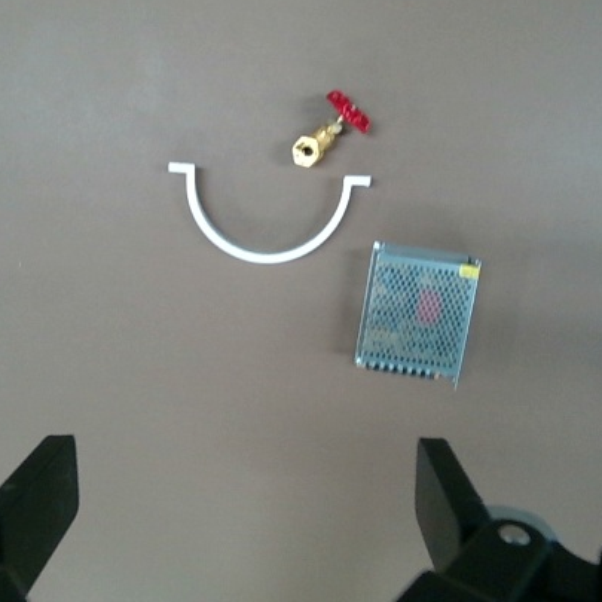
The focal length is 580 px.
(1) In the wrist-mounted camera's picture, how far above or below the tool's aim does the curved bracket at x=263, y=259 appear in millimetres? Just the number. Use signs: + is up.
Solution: 19
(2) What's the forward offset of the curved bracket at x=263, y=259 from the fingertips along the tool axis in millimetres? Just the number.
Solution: 410
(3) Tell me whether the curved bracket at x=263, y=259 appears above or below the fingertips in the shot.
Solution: above
